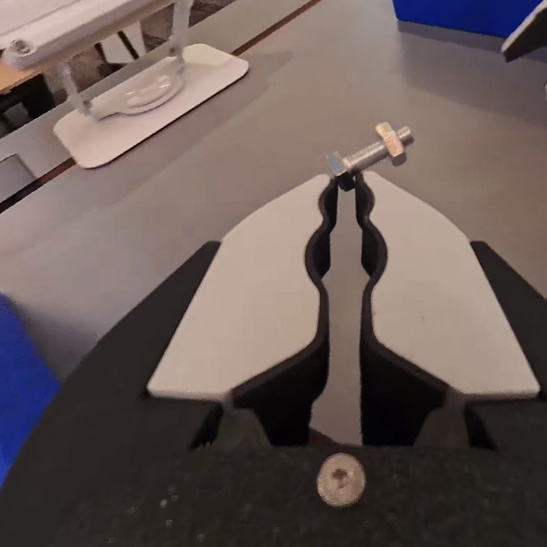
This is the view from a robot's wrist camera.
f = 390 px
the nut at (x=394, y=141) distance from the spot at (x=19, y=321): 0.330 meters
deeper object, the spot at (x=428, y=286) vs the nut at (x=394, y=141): the nut at (x=394, y=141)
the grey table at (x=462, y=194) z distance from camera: 0.260 meters
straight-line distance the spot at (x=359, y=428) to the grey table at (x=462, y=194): 0.169 meters
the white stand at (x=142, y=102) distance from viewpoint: 0.482 meters
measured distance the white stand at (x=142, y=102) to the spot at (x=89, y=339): 0.302 meters
